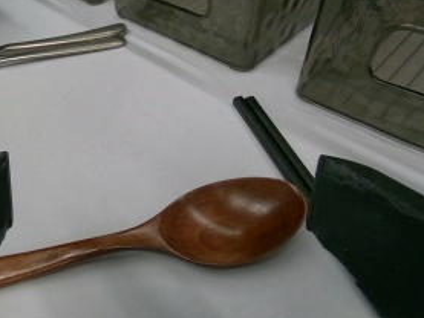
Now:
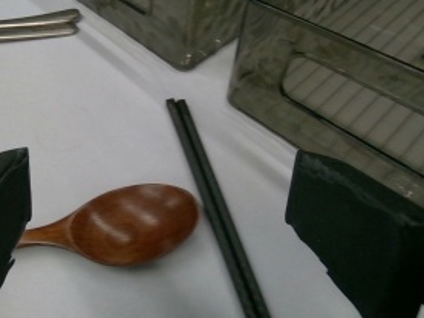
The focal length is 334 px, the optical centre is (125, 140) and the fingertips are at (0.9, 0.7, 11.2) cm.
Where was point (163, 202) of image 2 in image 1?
[262, 195]
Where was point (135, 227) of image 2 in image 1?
[233, 225]
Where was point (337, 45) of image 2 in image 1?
out of view
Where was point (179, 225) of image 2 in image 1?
[284, 220]
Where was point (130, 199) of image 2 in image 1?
[223, 195]
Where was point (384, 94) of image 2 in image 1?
out of view
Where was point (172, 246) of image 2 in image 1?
[275, 245]
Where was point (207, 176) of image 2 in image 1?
[297, 168]
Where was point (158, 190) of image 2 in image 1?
[253, 183]
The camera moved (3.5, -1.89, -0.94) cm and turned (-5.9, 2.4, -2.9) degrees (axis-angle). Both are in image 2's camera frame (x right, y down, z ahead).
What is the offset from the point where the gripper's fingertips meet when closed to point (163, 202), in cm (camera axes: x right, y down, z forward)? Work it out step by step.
Same point in image 1: (262, 195)
Lens distortion: small
Corrected for the turn = (262, 195) rotated by (5.9, -2.4, 2.9) degrees = (242, 166)
Shift in x = 242 − 163 = 79 px
Pixels from centre = 242 − 125 = 117 px
Depth = (focal length × move right − pixels from centre × move ahead) ÷ shift = (334 × 3.5 − 117 × (-0.94)) ÷ 79 = (1169 − (-109.98)) ÷ 79 = 1278.98 ÷ 79 = 16.2 cm
Right of the camera = (x − centre x) × depth ÷ focal length = (163 − 125) × 16.2 ÷ 334 = 1.8 cm
Down from the camera = (y − centre y) × depth ÷ focal length = (202 − 140) × 16.2 ÷ 334 = 3.0 cm
From the fingertips = (right, down, depth) − fingertips = (1.8, 3.0, 16.2) − (0.9, 0.7, 11.2) = (0.9, 2.3, 5.0) cm
Between the fingers? no
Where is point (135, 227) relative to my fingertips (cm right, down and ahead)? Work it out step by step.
Same point in image 1: (233, 225)
Lens distortion: small
Corrected for the turn = (233, 225) rotated by (5.9, -2.4, 2.9) degrees = (212, 193)
Shift in x = 212 − 135 = 77 px
Pixels from centre = 212 − 125 = 87 px
Depth = (focal length × move right − pixels from centre × move ahead) ÷ shift = (334 × 3.5 − 87 × (-0.94)) ÷ 77 = (1169 − (-81.78)) ÷ 77 = 1250.78 ÷ 77 = 16.2 cm
Right of the camera = (x − centre x) × depth ÷ focal length = (135 − 125) × 16.2 ÷ 334 = 0.5 cm
Down from the camera = (y − centre y) × depth ÷ focal length = (227 − 140) × 16.2 ÷ 334 = 4.2 cm
From the fingertips = (right, down, depth) − fingertips = (0.5, 4.2, 16.2) − (0.9, 0.7, 11.2) = (-0.4, 3.5, 5.0) cm
Between the fingers? no
